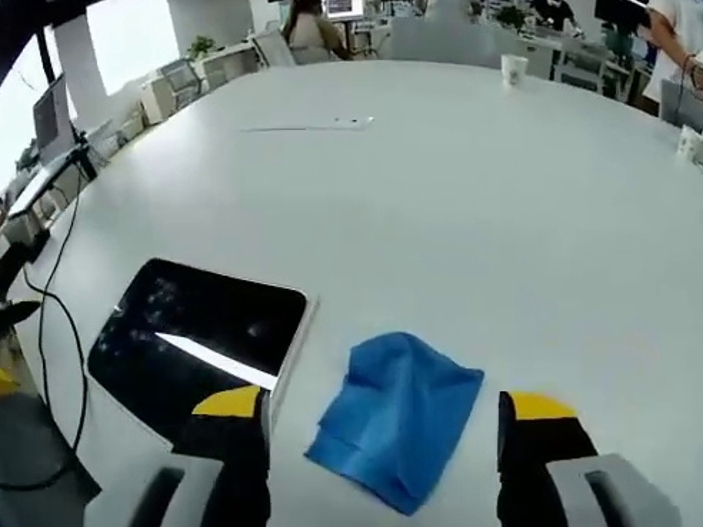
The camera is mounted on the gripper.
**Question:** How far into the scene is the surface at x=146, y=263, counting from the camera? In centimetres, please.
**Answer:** 29.6 cm.

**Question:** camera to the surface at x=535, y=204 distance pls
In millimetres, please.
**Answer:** 295 mm.

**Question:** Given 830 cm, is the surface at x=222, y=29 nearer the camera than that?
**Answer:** Yes.

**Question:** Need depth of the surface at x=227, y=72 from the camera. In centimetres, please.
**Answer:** 297.4 cm.

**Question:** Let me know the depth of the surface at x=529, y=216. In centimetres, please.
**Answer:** 28.2 cm.

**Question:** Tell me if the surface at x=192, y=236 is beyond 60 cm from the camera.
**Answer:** No.

